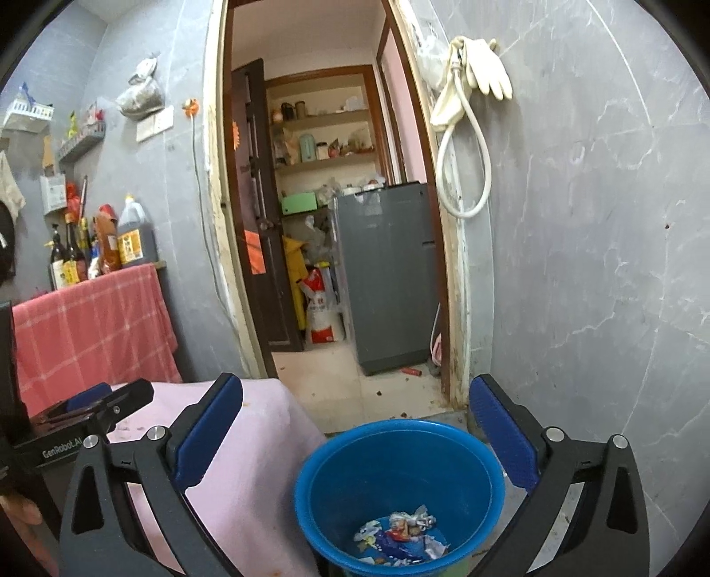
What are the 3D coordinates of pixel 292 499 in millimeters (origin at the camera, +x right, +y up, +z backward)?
(-80, -271, -282)

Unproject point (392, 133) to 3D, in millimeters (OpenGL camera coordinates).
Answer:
(286, 1177, -1719)

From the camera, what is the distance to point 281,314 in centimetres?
164.3

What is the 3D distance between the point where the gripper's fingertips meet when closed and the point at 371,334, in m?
1.13

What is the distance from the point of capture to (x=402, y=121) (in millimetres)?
1482

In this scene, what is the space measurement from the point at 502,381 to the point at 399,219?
774 millimetres

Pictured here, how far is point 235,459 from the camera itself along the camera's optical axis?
246 mm

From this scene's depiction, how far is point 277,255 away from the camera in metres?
1.56

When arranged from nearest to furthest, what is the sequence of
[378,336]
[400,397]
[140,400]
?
[140,400] < [400,397] < [378,336]

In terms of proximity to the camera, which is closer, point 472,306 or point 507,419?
point 507,419

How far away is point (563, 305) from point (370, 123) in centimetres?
193.6

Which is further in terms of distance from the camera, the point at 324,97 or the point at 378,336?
the point at 324,97

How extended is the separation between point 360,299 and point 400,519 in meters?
0.91

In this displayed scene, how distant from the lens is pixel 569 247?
43.6 centimetres

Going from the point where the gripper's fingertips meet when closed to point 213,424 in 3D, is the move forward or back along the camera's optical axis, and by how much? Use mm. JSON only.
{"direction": "back", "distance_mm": 50}

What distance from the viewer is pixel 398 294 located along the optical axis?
1.21 m

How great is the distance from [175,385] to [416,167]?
1.60 metres

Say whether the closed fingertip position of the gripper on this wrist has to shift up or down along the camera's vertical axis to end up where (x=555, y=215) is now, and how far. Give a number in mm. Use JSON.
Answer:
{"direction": "up", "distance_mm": 214}

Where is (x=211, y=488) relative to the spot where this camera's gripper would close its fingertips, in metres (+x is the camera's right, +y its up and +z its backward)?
(-0.146, -0.161, -0.070)

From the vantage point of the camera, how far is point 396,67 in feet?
4.05

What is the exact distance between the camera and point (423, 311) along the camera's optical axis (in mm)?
1241

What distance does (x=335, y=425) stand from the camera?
3.277 ft

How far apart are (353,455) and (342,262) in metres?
0.90

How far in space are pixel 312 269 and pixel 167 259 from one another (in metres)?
1.08

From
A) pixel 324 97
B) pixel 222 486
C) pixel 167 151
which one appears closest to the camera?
pixel 222 486

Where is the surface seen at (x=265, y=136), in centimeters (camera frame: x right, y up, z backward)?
(-53.9, 99.1, -142.1)

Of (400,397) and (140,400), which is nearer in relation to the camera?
(140,400)
